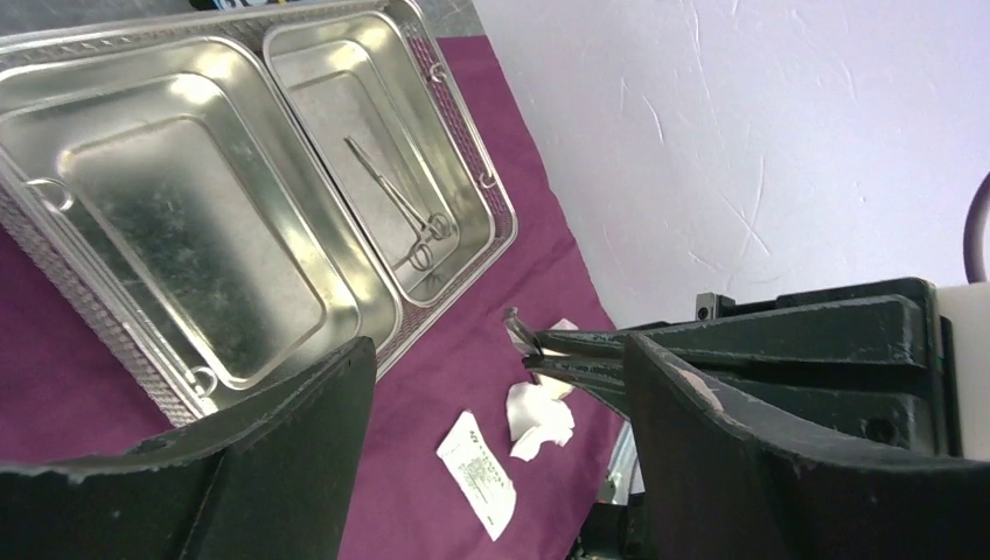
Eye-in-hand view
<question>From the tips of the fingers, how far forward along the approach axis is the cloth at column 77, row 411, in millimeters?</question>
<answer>That'd be 39 millimeters.</answer>
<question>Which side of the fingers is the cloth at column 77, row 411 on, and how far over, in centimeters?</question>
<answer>22.8 centimeters left.</answer>
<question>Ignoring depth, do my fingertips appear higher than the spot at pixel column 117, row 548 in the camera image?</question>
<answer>Yes.</answer>
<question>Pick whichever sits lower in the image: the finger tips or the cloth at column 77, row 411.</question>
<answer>The cloth at column 77, row 411 is lower in the image.</answer>
